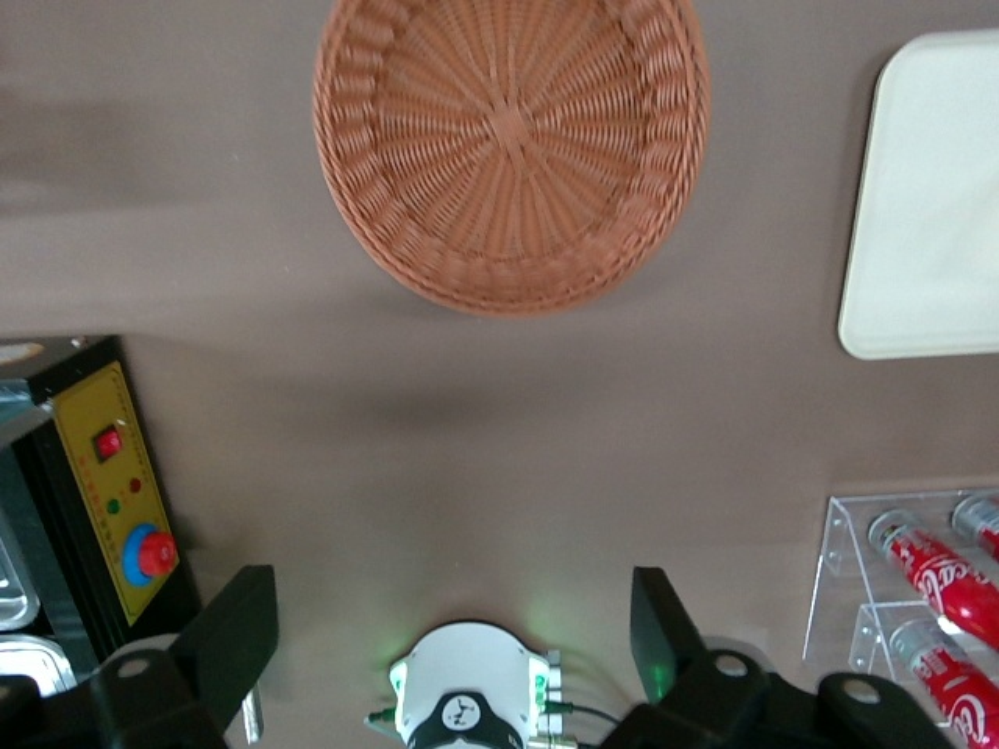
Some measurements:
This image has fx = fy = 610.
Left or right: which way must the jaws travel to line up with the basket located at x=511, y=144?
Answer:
right
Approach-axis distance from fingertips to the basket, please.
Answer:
approx. 0.367 m
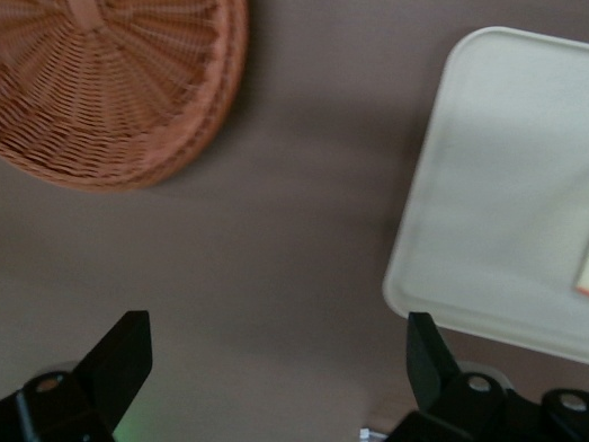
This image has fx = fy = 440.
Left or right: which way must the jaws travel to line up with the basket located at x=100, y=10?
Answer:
left
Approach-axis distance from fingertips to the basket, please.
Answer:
approx. 0.230 m
